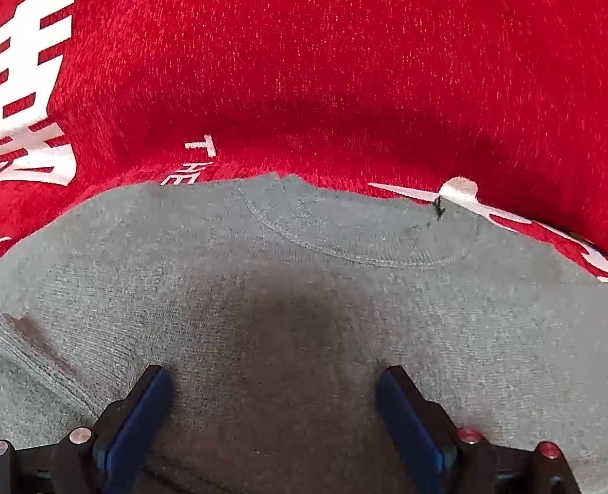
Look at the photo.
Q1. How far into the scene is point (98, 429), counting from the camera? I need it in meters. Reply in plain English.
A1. The camera sees point (98, 429) at a depth of 0.062 m.

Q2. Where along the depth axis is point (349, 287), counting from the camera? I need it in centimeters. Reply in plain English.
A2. The camera is separated from point (349, 287) by 15.6 cm.

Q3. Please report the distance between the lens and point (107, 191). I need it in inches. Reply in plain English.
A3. The distance from the camera to point (107, 191) is 8.3 in.

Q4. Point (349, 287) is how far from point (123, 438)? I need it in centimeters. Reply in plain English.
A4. The 3D distance between point (123, 438) and point (349, 287) comes to 12.1 cm.

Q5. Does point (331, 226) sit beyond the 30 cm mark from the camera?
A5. no

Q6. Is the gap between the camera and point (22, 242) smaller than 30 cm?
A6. yes

